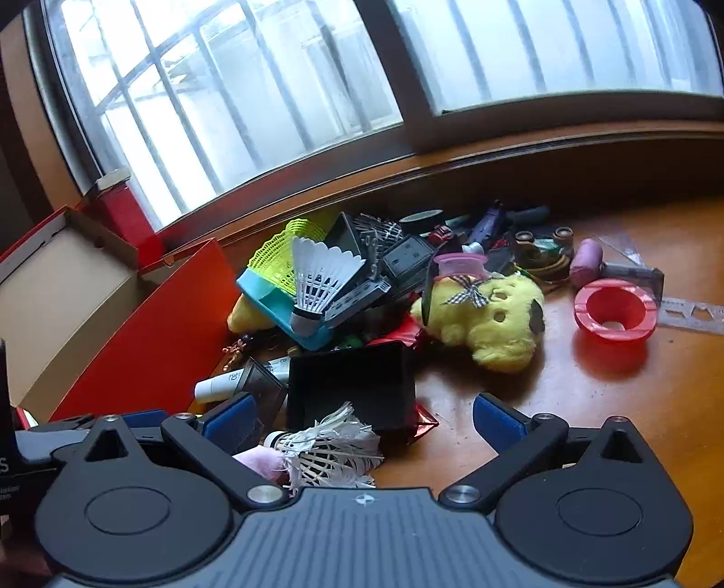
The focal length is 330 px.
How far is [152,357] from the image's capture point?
0.294m

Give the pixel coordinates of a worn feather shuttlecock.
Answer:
(330, 443)

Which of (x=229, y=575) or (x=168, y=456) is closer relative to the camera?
(x=229, y=575)

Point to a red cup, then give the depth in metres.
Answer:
[615, 312], 0.211 metres

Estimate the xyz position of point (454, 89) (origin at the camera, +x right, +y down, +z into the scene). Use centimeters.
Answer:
(16.1, -40.8, 49.1)

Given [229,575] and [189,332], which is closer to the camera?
[229,575]

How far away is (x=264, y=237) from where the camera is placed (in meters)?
0.449

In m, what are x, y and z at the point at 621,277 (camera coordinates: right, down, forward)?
(0.216, -0.032, 0.223)

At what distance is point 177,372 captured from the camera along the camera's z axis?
0.321 m

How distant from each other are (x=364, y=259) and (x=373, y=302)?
0.168 feet

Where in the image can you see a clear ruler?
(692,315)

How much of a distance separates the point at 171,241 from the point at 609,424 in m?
0.764

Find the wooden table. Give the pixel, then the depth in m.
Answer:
(588,407), 0.175 m

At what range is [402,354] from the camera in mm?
218

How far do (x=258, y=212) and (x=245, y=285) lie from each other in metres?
0.217

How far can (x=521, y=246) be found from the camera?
283mm

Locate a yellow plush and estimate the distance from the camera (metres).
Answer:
[492,317], 0.213 metres

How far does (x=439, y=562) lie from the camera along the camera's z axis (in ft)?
0.127

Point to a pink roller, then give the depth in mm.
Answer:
(588, 262), 242 mm

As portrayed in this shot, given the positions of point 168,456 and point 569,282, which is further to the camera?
point 569,282

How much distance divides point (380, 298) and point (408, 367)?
0.278 feet

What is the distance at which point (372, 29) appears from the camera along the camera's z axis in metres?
0.334

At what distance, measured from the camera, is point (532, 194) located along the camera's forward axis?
0.358 m
